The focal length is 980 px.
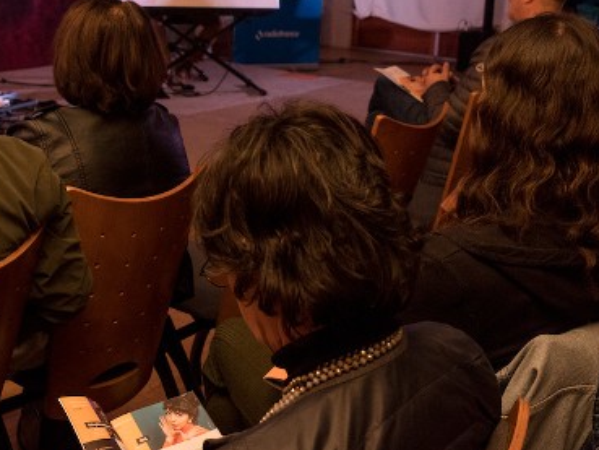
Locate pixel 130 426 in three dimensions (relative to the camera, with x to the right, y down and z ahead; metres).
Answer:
(-0.24, 0.29, 1.40)

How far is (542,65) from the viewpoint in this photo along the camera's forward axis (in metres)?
1.61

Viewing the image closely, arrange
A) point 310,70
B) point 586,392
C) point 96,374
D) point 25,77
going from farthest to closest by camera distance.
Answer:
1. point 310,70
2. point 25,77
3. point 96,374
4. point 586,392

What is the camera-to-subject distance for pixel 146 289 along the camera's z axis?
6.89 feet

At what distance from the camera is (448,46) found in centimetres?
1015

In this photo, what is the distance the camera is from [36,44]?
788 centimetres

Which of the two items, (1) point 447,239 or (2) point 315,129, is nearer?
(2) point 315,129

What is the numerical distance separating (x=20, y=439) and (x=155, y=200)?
2.49 feet

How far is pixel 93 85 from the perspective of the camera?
7.27 feet

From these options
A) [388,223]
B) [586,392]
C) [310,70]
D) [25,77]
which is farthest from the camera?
[310,70]

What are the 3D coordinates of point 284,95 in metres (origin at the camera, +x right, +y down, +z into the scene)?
(-0.11, -1.01, 7.57)

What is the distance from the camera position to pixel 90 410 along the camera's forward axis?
1.36 meters

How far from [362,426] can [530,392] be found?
45cm

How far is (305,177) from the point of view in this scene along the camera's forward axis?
3.80ft

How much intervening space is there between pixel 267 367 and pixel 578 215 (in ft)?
1.87

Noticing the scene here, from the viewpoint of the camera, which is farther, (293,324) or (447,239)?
(447,239)

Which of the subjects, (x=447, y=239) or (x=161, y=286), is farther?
(x=161, y=286)

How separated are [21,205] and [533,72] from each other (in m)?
0.90

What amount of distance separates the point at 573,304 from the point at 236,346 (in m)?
0.57

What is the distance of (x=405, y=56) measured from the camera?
10.2 m

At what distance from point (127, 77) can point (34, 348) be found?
2.13 feet

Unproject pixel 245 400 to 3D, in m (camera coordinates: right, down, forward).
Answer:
(-0.09, 0.30, 1.68)

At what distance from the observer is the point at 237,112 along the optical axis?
680 centimetres
